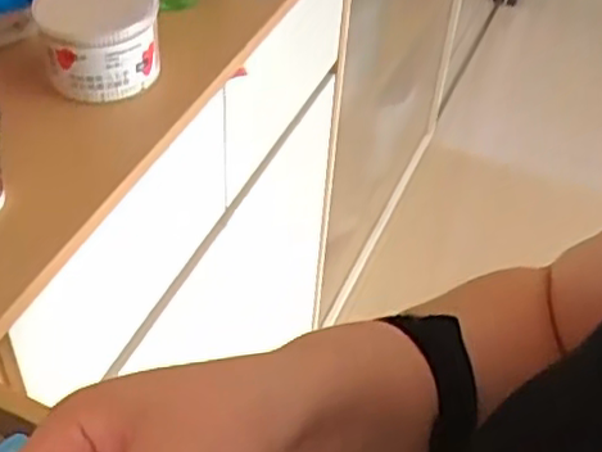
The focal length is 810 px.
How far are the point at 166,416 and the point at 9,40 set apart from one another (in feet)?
2.060

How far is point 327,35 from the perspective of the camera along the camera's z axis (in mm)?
1069

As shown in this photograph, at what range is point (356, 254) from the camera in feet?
6.301

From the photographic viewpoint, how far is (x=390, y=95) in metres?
1.695

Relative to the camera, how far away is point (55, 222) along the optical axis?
72.5cm

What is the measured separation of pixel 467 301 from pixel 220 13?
501 millimetres

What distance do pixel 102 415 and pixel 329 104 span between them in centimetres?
94.2

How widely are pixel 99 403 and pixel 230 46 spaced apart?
1.961 feet

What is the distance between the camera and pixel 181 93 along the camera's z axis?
2.589 ft

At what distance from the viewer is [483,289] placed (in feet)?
1.517

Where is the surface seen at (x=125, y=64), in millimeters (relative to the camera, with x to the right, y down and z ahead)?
(-161, -148, 728)

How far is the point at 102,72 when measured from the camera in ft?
2.374

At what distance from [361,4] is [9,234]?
2.635 feet

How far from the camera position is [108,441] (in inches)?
11.03

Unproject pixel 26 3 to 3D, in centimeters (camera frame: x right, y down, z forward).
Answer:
(-26.4, -21.5, 75.6)

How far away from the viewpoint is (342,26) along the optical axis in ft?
3.699

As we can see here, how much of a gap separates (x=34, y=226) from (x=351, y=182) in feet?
3.589

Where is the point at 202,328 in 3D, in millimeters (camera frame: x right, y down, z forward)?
(-173, 179, 1403)
